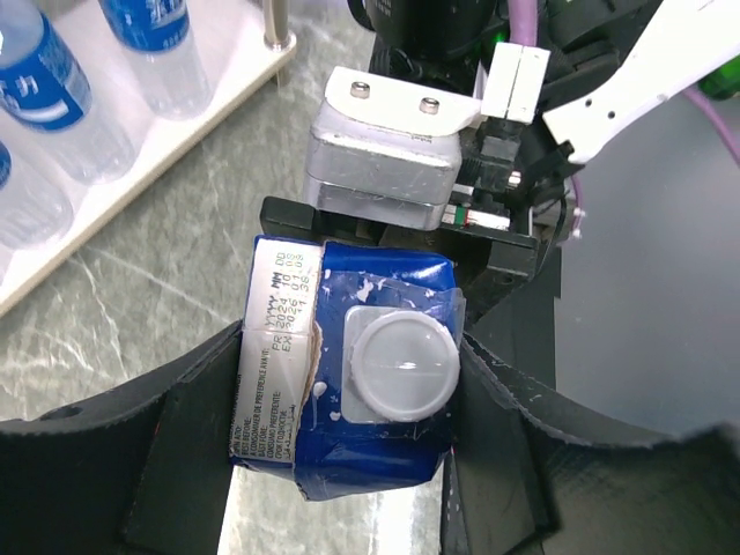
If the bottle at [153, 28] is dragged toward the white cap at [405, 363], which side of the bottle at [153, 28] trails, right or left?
left
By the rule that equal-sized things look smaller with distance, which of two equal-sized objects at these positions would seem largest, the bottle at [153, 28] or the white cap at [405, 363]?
the white cap
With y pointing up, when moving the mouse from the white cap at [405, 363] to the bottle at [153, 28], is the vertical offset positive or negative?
positive
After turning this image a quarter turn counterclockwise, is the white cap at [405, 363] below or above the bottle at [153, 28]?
above
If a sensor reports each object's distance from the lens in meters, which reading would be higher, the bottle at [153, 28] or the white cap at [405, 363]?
the bottle
